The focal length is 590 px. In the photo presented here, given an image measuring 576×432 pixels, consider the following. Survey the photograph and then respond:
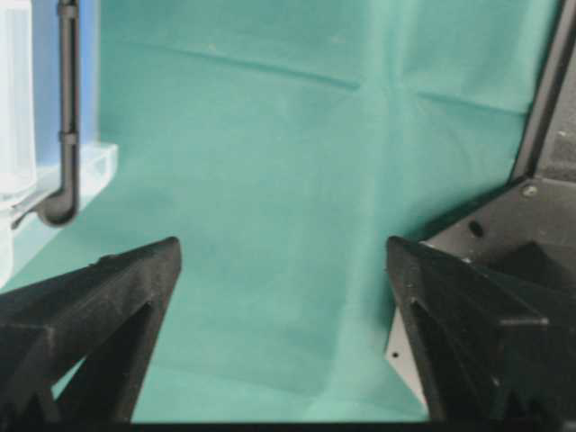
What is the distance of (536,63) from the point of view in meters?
0.35

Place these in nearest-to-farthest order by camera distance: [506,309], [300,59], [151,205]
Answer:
1. [506,309]
2. [300,59]
3. [151,205]

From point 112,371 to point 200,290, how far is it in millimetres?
309

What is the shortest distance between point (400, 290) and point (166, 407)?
370mm

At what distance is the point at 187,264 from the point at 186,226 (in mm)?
30

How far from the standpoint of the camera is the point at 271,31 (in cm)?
35.9

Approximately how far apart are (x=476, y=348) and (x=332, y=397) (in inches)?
14.63

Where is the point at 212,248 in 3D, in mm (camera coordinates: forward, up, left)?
(418, -17, 51)

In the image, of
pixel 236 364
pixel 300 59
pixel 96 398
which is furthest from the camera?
pixel 236 364

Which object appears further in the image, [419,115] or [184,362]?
[184,362]

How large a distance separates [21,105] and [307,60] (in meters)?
0.19

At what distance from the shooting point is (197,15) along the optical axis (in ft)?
1.18

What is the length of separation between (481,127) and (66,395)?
317mm

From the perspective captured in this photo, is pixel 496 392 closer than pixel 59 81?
Yes

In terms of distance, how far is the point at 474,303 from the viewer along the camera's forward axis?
0.10m

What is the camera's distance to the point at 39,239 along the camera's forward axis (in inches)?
11.85

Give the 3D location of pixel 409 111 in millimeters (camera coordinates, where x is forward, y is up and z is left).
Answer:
(370, 72, -79)

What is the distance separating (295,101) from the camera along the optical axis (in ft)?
1.23

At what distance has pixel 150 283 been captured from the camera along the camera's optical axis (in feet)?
0.47

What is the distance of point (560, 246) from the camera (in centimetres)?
36.3

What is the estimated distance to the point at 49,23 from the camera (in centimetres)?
27.2

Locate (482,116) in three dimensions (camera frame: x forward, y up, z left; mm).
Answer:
(367, 68, -124)

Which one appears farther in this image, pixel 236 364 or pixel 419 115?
pixel 236 364
